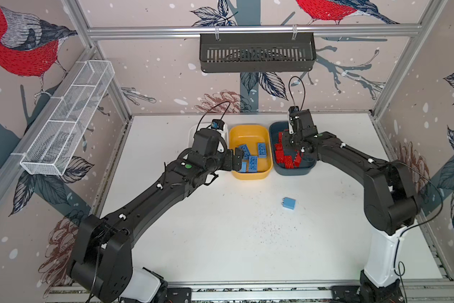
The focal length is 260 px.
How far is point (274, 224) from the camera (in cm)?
89.6
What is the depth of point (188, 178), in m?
0.58
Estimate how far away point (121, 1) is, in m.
0.90
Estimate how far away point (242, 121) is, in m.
1.25
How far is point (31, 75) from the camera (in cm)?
72.5
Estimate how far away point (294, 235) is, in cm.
87.5
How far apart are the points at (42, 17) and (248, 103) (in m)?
0.80
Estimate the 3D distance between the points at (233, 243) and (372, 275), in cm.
40.7
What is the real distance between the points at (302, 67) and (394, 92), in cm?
50.0
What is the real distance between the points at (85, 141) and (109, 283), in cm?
68.9
